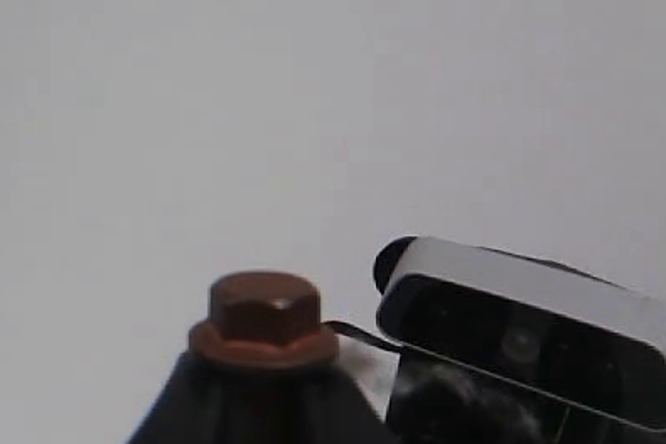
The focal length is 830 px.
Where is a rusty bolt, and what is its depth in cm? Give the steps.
Location: (263, 324)
Endpoints: (204, 320), (319, 320)
Size in pixels = 319 - 204 = 115 px
Real size ≈ 1.5 cm
Depth = focal length * real size / size in pixels = 830 * 1.5 / 115 = 10.8 cm
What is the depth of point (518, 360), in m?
0.21
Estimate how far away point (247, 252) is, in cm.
65.1
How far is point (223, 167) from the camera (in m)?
0.63
